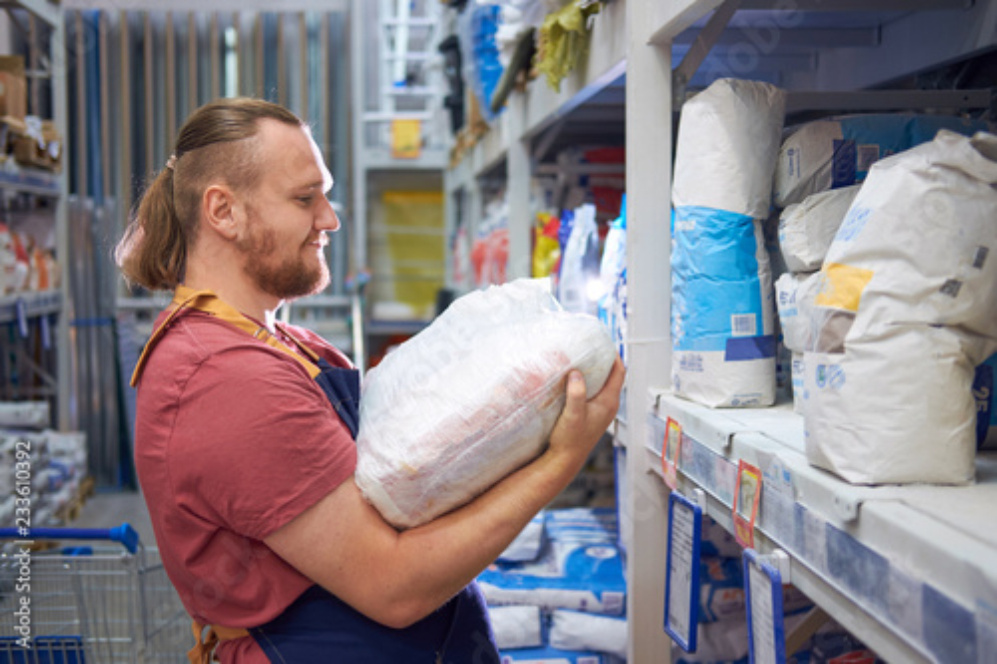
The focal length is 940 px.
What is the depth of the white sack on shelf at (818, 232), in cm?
132.6
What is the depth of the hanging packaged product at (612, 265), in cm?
207.2
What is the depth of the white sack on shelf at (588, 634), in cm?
225.8
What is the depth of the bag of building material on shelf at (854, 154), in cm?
140.9
